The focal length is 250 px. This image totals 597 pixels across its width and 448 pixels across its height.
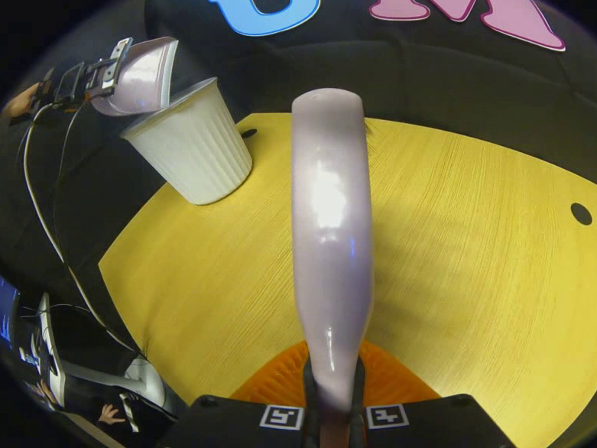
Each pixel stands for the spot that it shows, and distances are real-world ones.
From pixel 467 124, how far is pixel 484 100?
0.232ft

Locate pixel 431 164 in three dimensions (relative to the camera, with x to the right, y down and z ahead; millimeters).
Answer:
(197, -106, 321)

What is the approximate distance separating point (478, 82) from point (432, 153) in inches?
6.40

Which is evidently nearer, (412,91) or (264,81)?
(412,91)

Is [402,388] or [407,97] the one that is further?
[407,97]

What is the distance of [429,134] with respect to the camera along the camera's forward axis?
0.362 m

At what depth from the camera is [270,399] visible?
0.253 feet

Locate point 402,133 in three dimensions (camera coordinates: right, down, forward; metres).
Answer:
(0.177, -0.185, 0.377)

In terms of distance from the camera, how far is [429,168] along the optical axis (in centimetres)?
31.8

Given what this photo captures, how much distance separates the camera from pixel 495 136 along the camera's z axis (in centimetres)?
29.4

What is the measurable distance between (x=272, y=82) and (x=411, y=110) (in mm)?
315

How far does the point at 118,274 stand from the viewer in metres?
0.397

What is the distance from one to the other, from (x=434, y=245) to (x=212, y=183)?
1.117ft

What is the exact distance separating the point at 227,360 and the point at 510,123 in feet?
1.860

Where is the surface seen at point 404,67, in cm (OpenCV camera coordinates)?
(15.8, -29.3, 29.2)

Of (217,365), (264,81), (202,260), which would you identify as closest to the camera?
(217,365)

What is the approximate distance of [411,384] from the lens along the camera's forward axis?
78 mm

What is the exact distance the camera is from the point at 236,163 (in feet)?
1.270

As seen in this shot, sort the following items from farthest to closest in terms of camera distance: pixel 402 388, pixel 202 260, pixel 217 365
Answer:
pixel 202 260 > pixel 217 365 > pixel 402 388

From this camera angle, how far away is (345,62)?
0.347 m

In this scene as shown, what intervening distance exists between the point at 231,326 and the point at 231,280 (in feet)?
0.226

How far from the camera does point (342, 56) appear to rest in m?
0.339

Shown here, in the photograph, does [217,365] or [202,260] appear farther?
[202,260]
